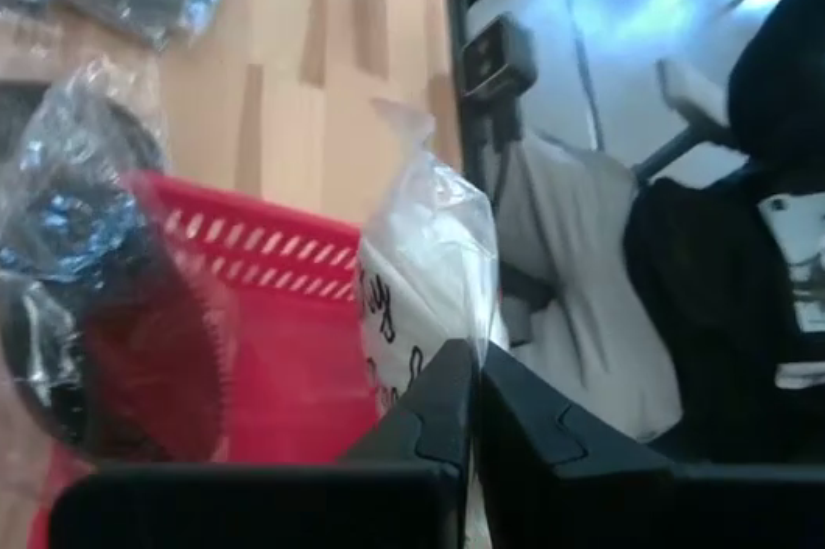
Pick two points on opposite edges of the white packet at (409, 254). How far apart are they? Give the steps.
True span ≈ 3.3 cm
Opposite edges: (358, 260), (496, 245)
Span in the image = √((496 - 358)² + (260 - 245)²) = 139 px
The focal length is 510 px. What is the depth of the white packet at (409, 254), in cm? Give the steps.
Depth = focal length × true span / span in the image = 510 × 3.3 / 139 = 12.1 cm
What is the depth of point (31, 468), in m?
0.163
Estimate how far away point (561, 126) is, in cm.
205.6
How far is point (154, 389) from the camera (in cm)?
13.2
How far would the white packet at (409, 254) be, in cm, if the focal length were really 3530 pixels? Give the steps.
Depth = focal length × true span / span in the image = 3530 × 3.3 / 139 = 83.8 cm
